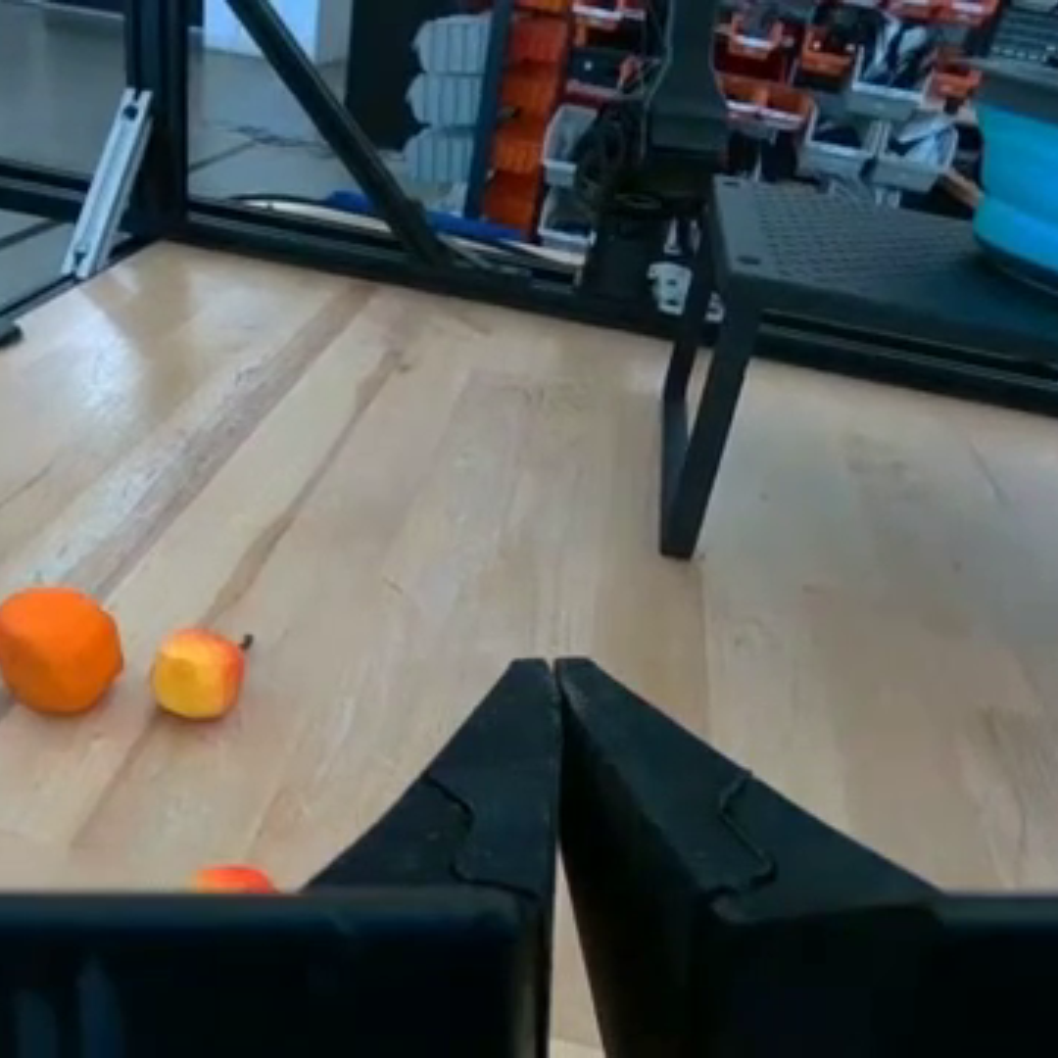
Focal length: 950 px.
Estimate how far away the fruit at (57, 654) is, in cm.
30.9
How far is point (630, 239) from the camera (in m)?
0.695
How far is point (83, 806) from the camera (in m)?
0.287
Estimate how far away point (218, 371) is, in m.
0.563
